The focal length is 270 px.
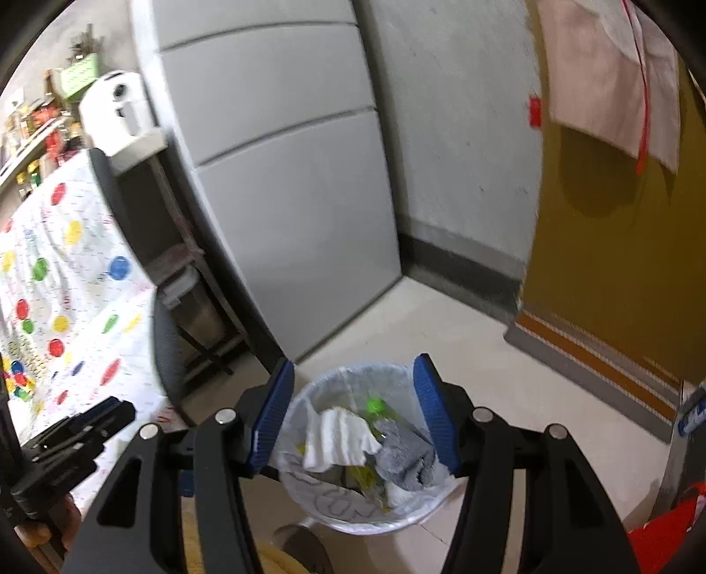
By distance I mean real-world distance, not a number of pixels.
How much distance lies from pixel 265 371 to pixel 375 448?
54.1cm

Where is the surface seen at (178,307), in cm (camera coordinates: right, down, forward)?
(-48.5, 2.6, 64.8)

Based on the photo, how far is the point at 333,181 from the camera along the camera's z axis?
62.4 centimetres

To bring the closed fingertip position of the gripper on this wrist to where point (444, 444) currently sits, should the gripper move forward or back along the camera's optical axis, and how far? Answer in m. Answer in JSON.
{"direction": "back", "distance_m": 0.055}

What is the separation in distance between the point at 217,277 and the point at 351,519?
706 millimetres

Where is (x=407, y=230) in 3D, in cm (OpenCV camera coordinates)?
(19.7, -24.3, 95.0)

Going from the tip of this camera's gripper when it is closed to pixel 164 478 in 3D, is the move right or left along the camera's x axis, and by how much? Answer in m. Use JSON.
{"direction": "left", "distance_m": 0.054}

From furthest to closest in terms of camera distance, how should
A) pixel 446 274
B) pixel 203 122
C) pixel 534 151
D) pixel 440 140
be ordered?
pixel 446 274 → pixel 440 140 → pixel 534 151 → pixel 203 122

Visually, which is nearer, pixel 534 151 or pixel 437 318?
pixel 534 151

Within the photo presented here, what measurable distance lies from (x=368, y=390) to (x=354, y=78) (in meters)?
0.72

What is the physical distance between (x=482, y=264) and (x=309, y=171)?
0.58 meters

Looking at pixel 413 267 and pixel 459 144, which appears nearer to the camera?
pixel 459 144

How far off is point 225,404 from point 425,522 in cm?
64.7

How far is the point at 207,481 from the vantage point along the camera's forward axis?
0.156ft

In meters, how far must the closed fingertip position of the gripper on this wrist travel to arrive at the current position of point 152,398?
0.23

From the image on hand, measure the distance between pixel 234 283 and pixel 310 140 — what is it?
1.321 ft

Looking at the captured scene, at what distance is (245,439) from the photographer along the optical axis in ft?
0.22

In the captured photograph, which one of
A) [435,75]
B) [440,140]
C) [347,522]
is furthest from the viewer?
[440,140]

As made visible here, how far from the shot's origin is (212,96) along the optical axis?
350mm

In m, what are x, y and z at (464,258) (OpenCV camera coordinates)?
(0.361, -0.129, 0.824)

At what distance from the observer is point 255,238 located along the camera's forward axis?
0.55 metres

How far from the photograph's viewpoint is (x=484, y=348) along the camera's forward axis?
0.71 m

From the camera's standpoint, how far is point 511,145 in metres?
0.49

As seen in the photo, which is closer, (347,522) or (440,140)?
(347,522)

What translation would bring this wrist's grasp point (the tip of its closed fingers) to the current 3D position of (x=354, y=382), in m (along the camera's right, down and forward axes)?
(0.002, 0.105, 0.313)

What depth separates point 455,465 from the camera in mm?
63

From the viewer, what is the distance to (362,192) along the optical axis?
699 mm
